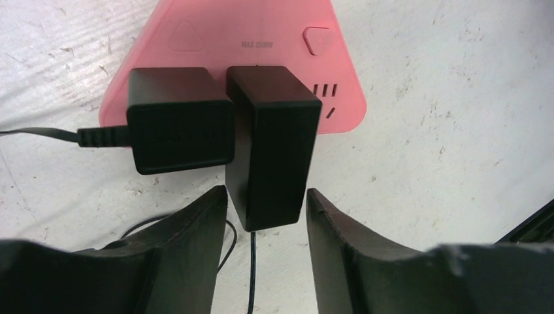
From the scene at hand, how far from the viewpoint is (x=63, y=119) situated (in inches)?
5.97

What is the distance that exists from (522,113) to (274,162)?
0.310 m

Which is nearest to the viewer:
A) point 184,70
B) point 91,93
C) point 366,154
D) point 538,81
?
point 184,70

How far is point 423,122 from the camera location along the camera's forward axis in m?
0.244

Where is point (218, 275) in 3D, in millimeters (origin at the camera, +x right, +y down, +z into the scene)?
(-44, 90, 220)

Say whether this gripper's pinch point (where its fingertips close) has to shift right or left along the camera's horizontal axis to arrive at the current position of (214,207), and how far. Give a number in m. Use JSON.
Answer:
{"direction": "left", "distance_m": 0.021}

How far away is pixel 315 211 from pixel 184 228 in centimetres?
4.9

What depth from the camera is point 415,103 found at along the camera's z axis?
0.769ft

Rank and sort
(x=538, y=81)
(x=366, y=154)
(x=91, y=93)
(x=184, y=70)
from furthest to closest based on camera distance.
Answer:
(x=538, y=81)
(x=366, y=154)
(x=91, y=93)
(x=184, y=70)

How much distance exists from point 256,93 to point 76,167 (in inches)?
4.79

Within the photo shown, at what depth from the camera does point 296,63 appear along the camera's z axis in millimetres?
148

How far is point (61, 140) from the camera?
155 mm

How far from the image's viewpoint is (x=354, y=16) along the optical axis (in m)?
0.192

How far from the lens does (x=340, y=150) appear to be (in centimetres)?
22.3

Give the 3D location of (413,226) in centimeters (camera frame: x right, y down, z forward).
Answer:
(13.9, 6.7, 28.4)

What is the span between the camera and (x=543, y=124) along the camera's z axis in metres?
0.307

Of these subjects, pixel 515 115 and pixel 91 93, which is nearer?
pixel 91 93

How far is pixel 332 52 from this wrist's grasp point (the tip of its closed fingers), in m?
0.083

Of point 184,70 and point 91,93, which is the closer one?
point 184,70

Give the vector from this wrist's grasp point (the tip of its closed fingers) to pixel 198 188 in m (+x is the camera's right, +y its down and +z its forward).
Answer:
(-0.047, 0.002, 0.042)

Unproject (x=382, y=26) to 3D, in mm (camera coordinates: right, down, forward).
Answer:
(77, -96, 201)

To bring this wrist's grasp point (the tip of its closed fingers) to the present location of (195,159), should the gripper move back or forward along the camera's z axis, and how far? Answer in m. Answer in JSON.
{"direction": "back", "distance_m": 0.048}

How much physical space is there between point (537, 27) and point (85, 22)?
1.178ft

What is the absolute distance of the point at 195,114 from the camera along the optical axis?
0.308 ft

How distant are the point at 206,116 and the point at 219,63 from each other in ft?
0.164

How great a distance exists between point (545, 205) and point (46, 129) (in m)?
0.527

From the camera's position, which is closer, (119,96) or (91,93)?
(119,96)
